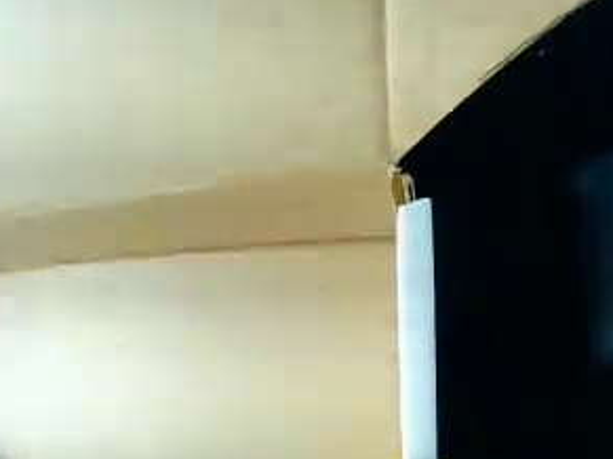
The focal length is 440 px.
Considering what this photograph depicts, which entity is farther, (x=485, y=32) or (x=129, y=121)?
(x=129, y=121)

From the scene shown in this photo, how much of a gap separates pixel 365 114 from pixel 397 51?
21 mm

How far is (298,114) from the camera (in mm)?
122

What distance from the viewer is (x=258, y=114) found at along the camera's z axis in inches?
4.92

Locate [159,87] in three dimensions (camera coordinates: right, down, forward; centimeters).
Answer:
(-5.0, -4.7, 13.6)

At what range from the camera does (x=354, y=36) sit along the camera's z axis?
0.408 ft

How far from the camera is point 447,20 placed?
116mm

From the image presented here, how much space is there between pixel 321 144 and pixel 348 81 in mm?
21

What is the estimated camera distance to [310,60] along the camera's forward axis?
0.122 meters

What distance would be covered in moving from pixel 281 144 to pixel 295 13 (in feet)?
0.140

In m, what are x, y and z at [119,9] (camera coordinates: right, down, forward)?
(-0.077, -0.086, 0.146)

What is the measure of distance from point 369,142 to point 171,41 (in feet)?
0.259

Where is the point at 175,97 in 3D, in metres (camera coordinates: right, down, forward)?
(-0.043, -0.042, 0.133)

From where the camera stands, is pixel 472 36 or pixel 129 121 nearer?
pixel 472 36

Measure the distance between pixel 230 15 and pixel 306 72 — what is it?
0.037 meters

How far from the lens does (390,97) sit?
0.118m

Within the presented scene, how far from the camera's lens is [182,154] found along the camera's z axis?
0.131 m

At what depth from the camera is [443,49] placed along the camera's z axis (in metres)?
0.115

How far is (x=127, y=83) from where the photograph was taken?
5.51 inches
